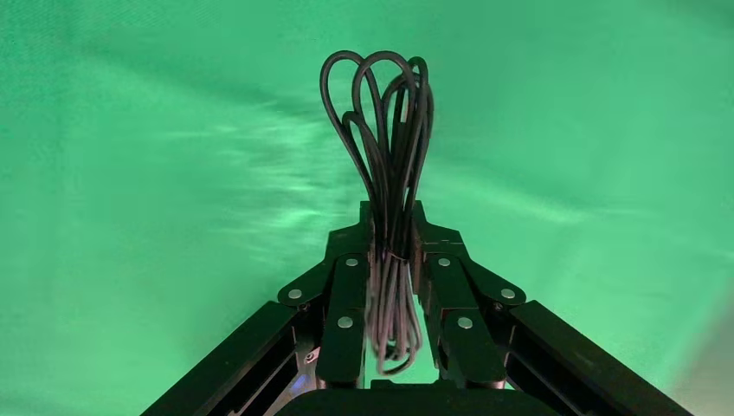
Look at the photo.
**Question:** Measure how far the surface at 326,225 and the surface at 565,129 are from each other. Use cm.
**Answer:** roughly 17.3 centimetres

**Question:** What is the distance between the camera and the surface at 601,399 in cm?
**Answer:** roughly 7.3 centimetres

**Question:** Along the viewing direction, how far away is the surface at 565,129 in cm?
**Answer:** roughly 25.2 centimetres

**Question:** Given the surface at 370,220 and the surface at 0,186, return the one closer to the camera.
**Answer:** the surface at 370,220

**Question:** Report the depth value at the surface at 37,356. Use cm.
**Answer:** roughly 26.4 centimetres

